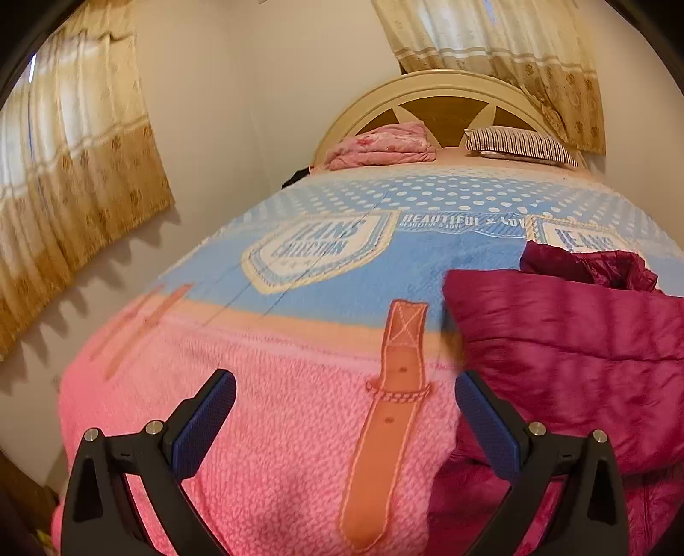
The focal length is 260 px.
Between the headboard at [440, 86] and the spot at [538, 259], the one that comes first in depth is the spot at [538, 259].
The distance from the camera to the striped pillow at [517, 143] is 980 mm.
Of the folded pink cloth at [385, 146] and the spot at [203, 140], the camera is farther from the spot at [203, 140].
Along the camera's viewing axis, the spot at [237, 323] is 366 mm out.
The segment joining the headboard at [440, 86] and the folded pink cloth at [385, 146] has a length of 663 mm.
